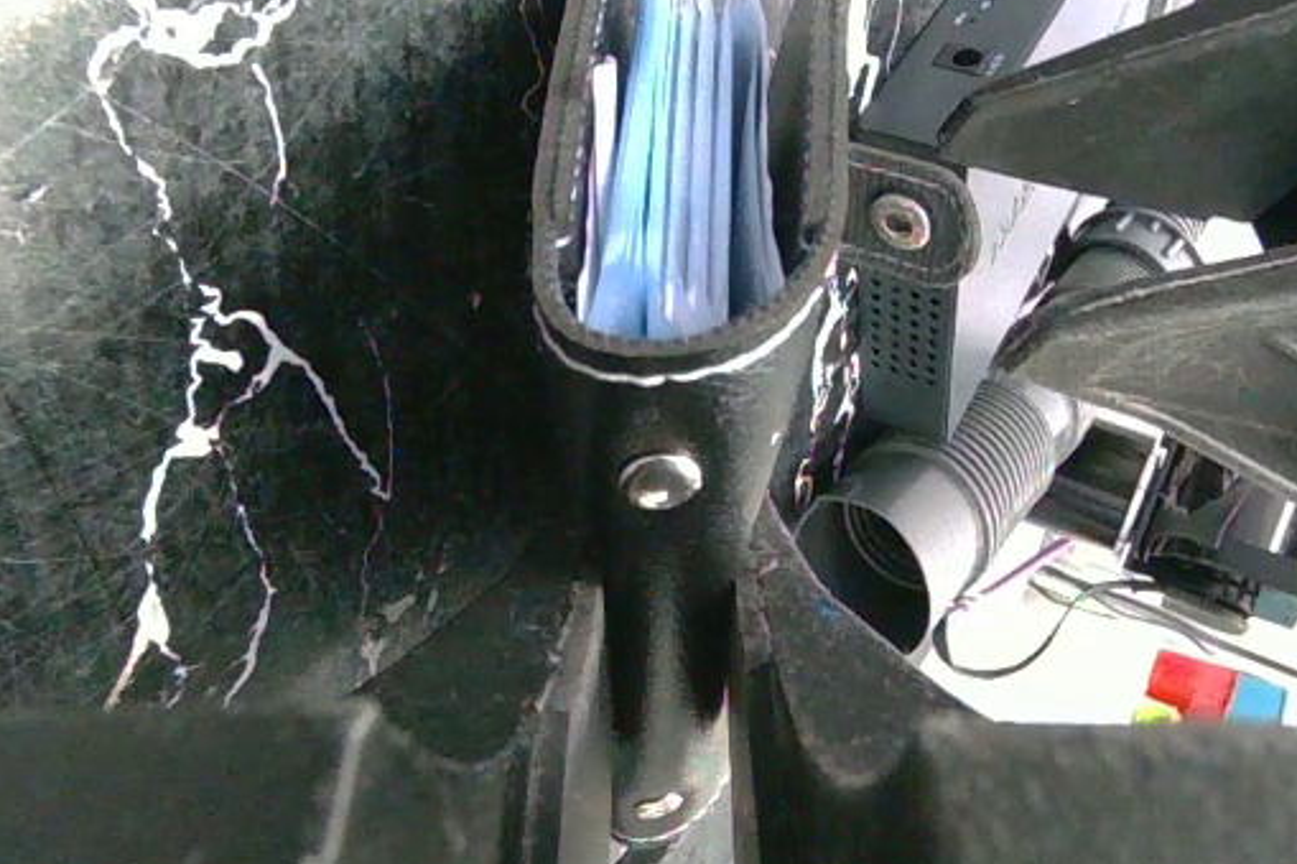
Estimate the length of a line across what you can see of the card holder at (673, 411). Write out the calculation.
Actual size ≈ 2.2 cm
Edge pixels: (550, 371), (805, 379)
Size in the image = √((805 − 550)² + (379 − 371)²) = 255 px
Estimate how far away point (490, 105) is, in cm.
12.8
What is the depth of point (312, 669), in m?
0.134
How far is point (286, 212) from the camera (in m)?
0.107
